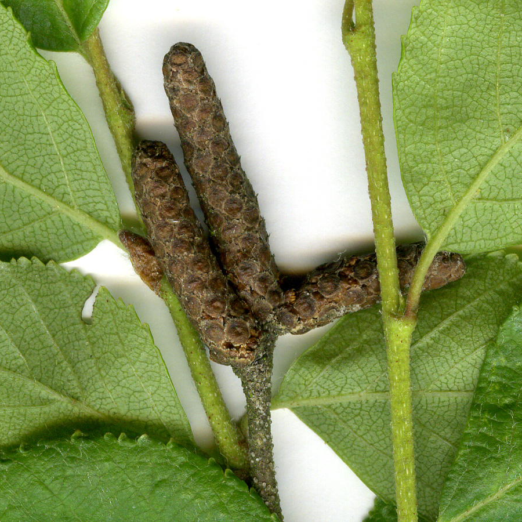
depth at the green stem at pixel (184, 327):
2 in
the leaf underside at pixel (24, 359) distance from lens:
2 in
